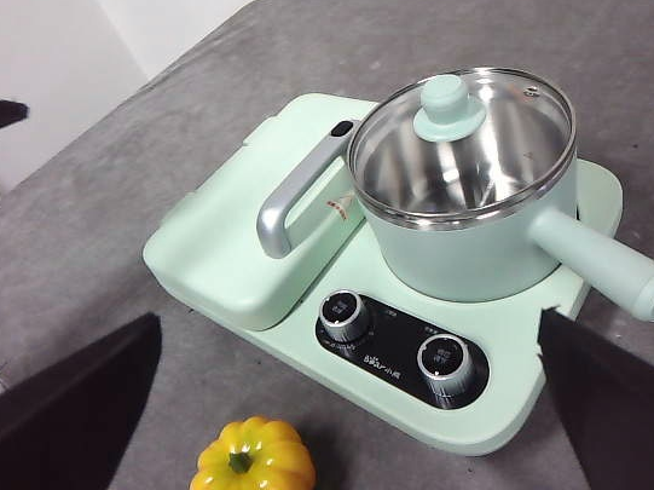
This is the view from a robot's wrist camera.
Suppose the lid gets nudged to the left in the picture; would it end up more centred? yes
To keep the lid in the shot while discarding one half, left or right, which half goes? left
